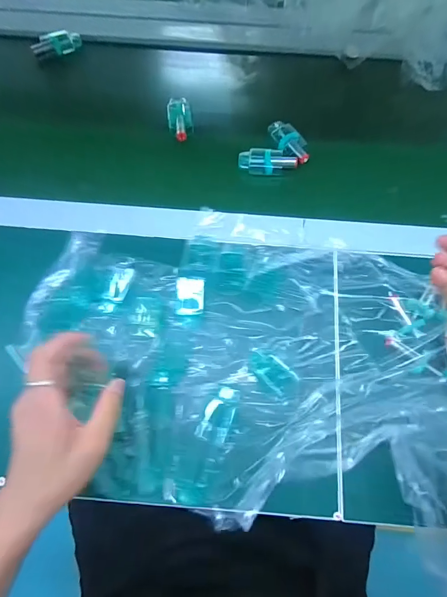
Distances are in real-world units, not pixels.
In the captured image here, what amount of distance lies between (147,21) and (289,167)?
16.64 inches

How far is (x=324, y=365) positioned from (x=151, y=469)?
0.681 ft

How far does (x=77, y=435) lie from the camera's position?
0.274 m

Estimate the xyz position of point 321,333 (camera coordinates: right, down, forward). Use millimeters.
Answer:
(107, 38, 377)

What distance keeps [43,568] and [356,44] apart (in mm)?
1099

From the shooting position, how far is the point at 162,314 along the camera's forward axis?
39.2 centimetres

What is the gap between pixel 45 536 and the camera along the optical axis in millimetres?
712

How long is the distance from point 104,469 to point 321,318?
0.273 meters

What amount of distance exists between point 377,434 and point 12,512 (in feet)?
0.961

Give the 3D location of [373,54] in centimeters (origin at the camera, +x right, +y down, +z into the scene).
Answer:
(22.6, -36.9, 52.0)

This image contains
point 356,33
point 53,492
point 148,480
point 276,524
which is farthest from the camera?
point 356,33

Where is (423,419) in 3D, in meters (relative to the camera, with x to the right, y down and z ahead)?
(0.176, 0.106, 0.302)

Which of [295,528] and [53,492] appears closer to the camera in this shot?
[53,492]

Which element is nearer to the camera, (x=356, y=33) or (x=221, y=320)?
(x=221, y=320)

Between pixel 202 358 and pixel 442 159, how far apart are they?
84.7 centimetres

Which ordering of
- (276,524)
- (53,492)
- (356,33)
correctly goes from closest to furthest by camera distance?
(53,492), (276,524), (356,33)

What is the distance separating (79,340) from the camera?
0.993ft

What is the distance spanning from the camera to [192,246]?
0.420m

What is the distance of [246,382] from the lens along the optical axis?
14.75 inches

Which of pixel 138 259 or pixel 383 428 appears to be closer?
pixel 383 428

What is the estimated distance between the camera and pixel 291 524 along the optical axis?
40.4cm

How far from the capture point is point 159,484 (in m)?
0.349

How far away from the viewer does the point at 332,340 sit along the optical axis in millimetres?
370
